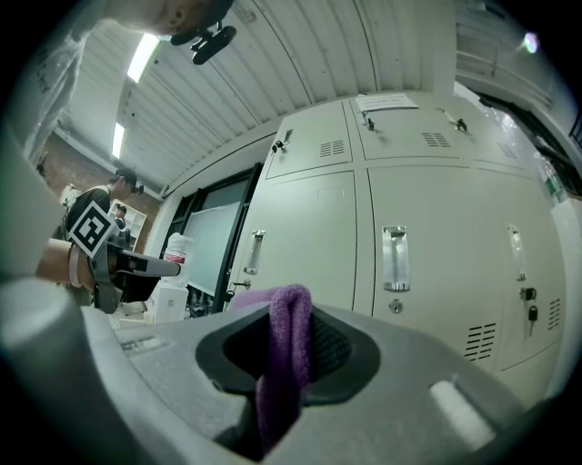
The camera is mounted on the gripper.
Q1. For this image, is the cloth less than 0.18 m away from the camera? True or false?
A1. True.

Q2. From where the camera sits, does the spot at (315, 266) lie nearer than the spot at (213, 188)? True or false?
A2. True.

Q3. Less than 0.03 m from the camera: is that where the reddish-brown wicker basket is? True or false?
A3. Not in view.

